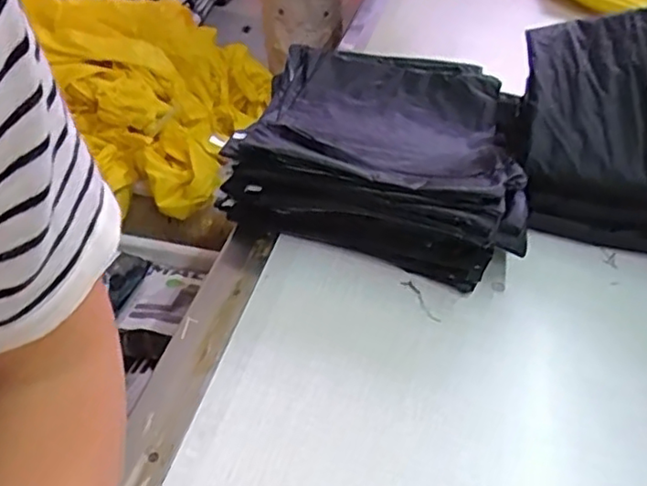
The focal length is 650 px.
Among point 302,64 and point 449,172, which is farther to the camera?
point 302,64

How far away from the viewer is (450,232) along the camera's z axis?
62.9 centimetres

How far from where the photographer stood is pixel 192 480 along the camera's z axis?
0.477 metres

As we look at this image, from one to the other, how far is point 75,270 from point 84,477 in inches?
3.68

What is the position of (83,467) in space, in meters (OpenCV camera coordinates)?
(-0.108, 0.101, 0.291)

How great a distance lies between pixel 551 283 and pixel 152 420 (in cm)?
41.2

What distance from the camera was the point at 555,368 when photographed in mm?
592

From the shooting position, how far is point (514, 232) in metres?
0.651

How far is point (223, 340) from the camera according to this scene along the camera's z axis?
0.579 m

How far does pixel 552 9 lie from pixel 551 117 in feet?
1.808

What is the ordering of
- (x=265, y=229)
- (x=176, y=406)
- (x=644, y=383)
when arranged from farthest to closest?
(x=265, y=229) → (x=644, y=383) → (x=176, y=406)

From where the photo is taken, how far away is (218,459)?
0.490 meters

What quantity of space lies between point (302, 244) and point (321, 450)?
9.17 inches

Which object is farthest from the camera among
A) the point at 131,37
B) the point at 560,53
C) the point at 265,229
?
the point at 131,37

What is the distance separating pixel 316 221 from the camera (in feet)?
2.190

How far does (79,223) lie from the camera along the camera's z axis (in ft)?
0.936

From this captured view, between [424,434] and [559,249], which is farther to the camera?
[559,249]

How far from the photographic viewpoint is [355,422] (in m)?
0.532

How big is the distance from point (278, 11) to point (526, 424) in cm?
138.3

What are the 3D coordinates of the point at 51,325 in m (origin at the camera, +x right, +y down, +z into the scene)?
(-0.118, 0.036, 0.280)

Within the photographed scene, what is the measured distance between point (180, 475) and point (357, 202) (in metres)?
0.306

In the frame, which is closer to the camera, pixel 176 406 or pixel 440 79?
pixel 176 406

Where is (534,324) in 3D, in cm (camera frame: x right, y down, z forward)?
(20.5, 8.0, 63.0)
